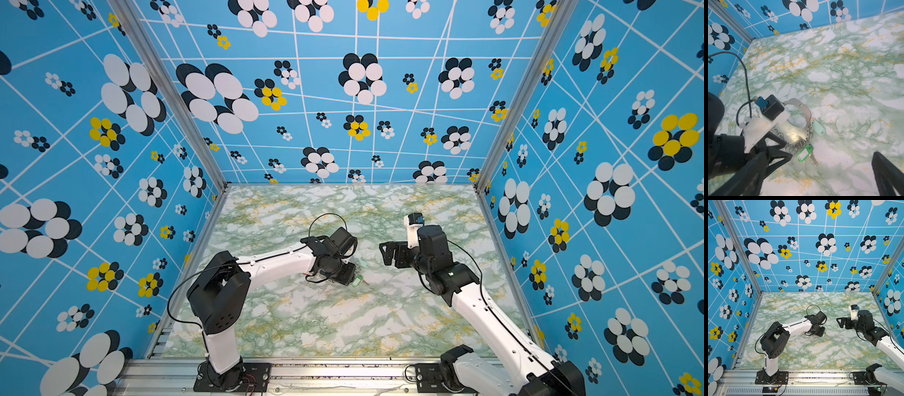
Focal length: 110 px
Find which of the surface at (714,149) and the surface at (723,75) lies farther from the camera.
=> surface at (723,75)
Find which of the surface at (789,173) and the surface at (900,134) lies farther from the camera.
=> surface at (789,173)
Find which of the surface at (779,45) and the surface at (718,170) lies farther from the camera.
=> surface at (779,45)
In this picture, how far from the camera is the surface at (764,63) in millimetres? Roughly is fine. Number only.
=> 564
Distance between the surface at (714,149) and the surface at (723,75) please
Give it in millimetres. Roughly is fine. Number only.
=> 666
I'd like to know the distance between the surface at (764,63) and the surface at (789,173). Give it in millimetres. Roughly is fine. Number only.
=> 462
